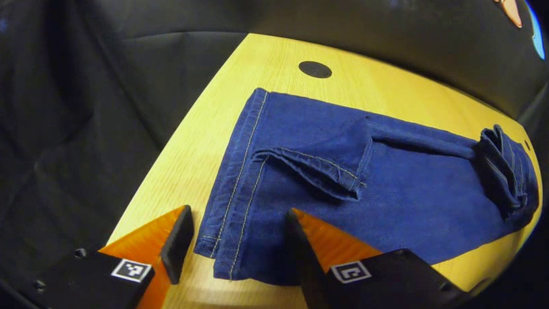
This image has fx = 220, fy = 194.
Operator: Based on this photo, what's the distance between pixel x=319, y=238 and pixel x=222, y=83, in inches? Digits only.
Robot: 9.7
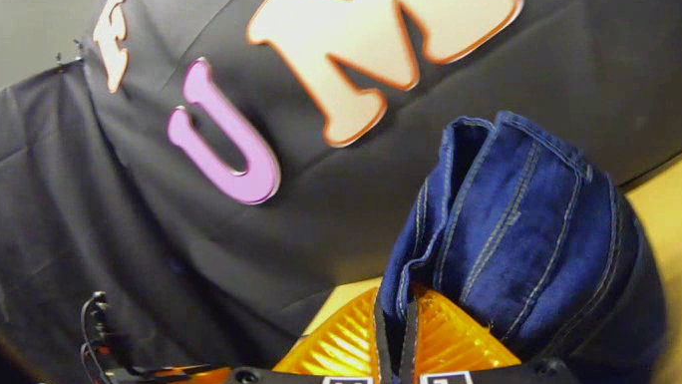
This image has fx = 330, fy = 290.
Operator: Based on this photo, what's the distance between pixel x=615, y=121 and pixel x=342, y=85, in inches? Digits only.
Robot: 17.0
